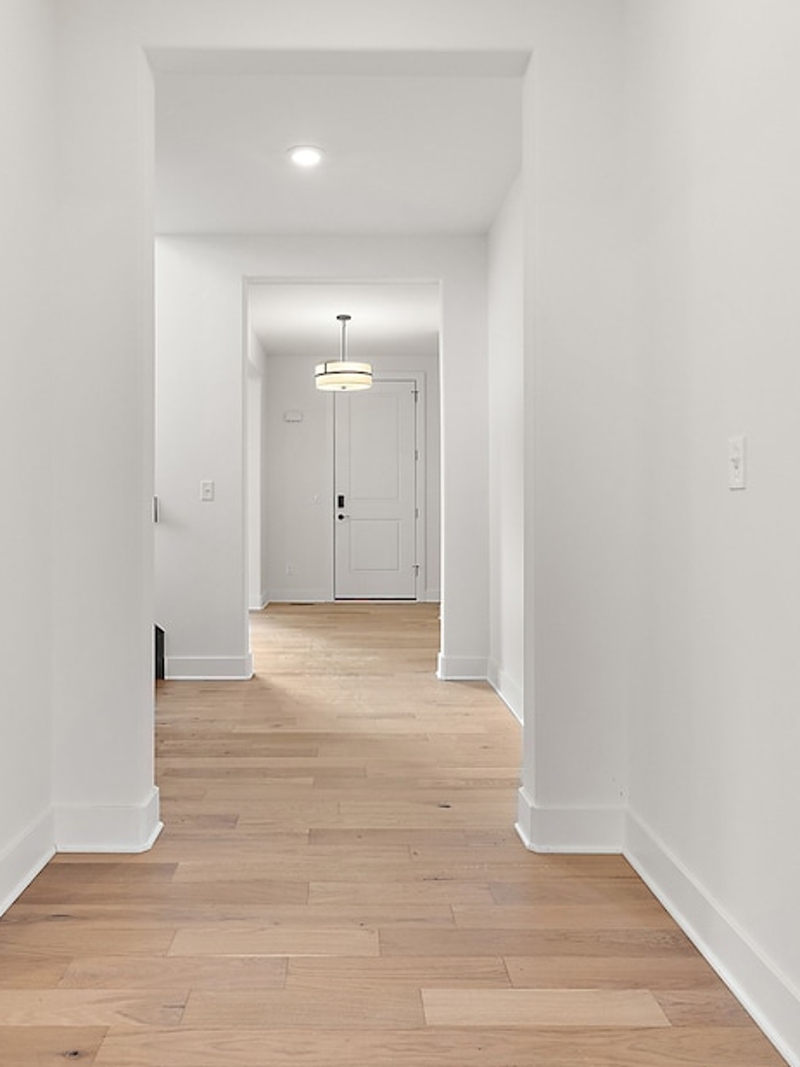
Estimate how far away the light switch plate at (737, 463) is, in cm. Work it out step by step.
Endpoints: (737, 436), (737, 491)
Real span ≈ 11.5 cm
Span in pixels = 491 − 436 = 55 px
Focal length ≈ 1000 px
Distance = focal length × real span / span in pixels = 1000 × 11.5 / 55 = 209.1 cm
